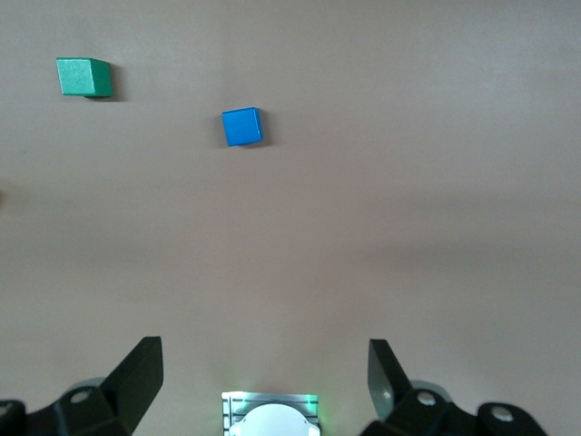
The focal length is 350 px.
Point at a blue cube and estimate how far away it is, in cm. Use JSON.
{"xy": [242, 127], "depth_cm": 51.8}
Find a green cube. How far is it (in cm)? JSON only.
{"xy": [83, 76], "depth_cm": 49.3}
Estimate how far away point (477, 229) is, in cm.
60.8
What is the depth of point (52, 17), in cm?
51.6
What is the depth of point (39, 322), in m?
0.666
